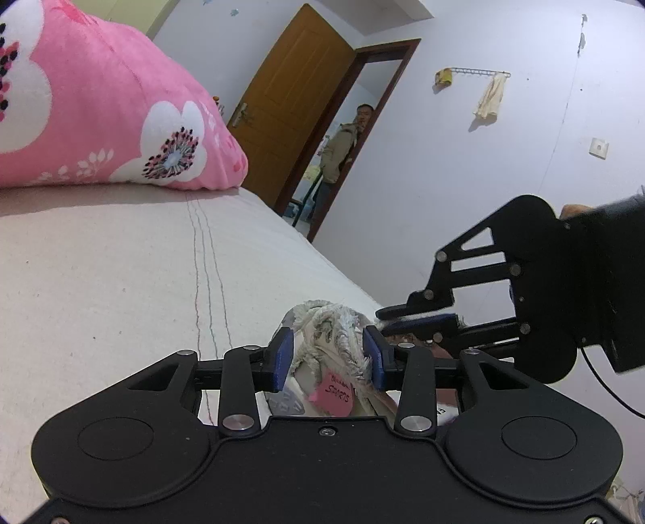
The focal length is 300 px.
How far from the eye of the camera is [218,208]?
69.4 cm

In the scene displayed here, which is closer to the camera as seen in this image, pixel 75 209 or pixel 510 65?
pixel 75 209

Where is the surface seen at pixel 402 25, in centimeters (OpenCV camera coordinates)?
(64.7, -213.8, 200.0)

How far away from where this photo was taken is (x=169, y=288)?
11.69 inches

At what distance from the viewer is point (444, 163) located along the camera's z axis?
150.7cm

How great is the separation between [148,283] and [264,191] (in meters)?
2.449

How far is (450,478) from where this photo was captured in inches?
1.67

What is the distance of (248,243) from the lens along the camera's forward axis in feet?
1.926

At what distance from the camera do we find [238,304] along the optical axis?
0.351m

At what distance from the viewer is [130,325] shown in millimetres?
209

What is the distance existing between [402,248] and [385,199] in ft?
1.163

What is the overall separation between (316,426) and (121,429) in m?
0.046

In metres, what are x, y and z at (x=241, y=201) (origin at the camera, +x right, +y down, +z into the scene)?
(-0.282, -0.201, 0.920)

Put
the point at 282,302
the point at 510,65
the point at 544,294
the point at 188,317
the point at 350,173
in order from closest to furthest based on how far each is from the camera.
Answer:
the point at 544,294
the point at 188,317
the point at 282,302
the point at 510,65
the point at 350,173

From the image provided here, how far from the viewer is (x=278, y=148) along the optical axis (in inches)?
96.59

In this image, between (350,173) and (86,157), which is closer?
(86,157)

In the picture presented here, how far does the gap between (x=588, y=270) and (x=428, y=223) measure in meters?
1.483

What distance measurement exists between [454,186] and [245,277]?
4.379ft

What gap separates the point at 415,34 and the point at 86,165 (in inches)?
101.38

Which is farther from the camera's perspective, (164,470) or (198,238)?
(198,238)

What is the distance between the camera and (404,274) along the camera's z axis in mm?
1573

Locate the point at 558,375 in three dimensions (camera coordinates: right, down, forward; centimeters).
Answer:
(11.8, 5.7, 11.3)

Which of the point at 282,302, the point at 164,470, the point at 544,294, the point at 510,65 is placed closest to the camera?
the point at 164,470
